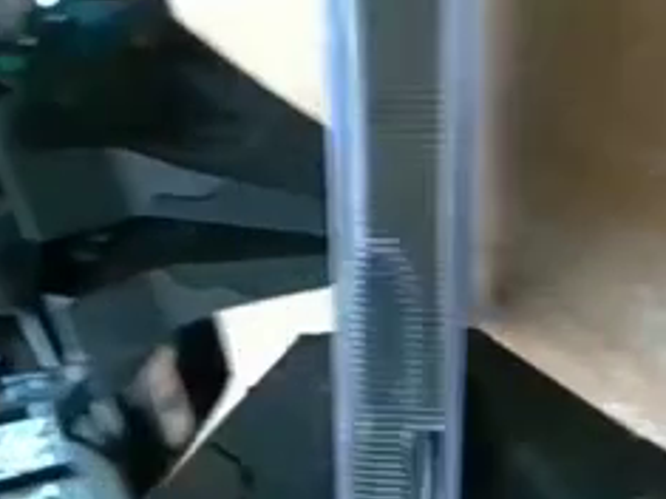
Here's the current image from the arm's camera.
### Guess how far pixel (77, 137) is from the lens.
16.4 cm.

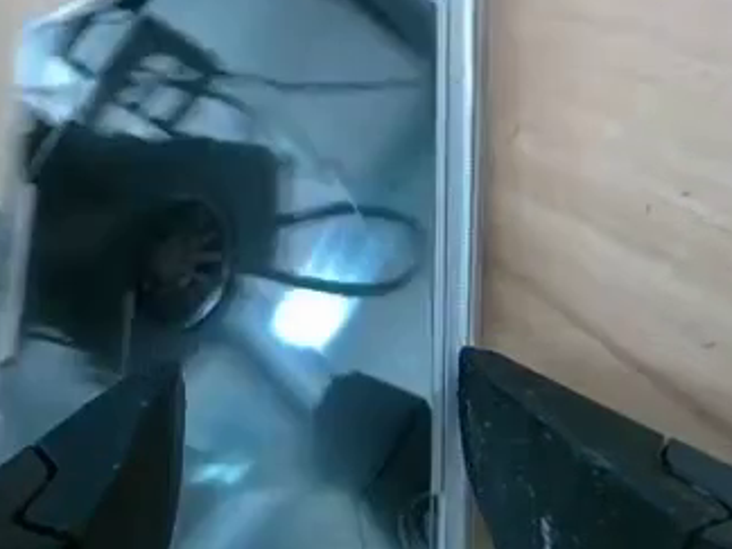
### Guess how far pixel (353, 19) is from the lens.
13.9 cm.

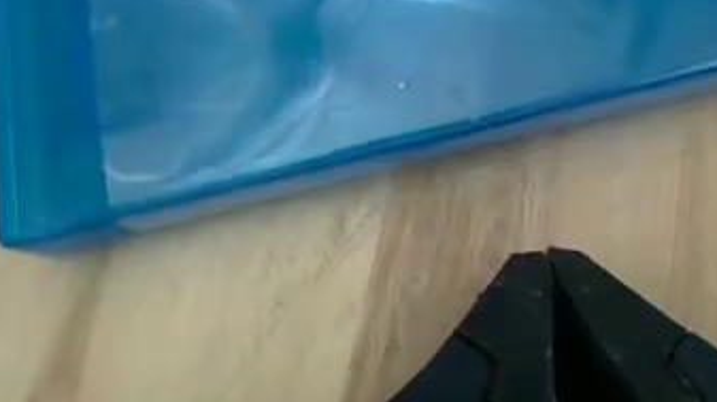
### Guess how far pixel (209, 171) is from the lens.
11.2 cm.

